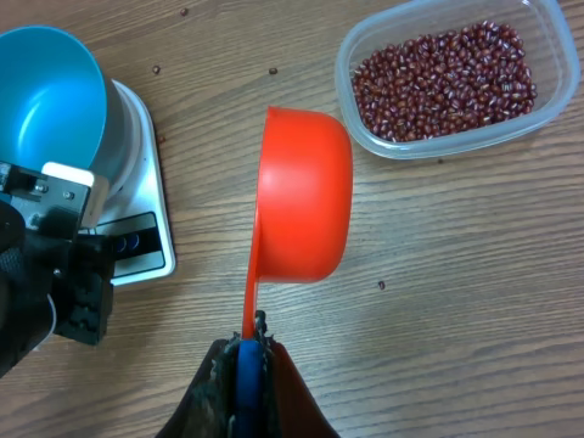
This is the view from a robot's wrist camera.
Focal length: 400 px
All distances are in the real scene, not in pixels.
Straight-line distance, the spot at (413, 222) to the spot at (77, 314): 28.5cm.
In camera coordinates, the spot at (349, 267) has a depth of 36.1cm.
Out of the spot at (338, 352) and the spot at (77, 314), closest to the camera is the spot at (77, 314).
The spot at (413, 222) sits 35.8cm from the camera.
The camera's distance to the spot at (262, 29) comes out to 40.1cm.
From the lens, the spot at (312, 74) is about 38.8cm away.
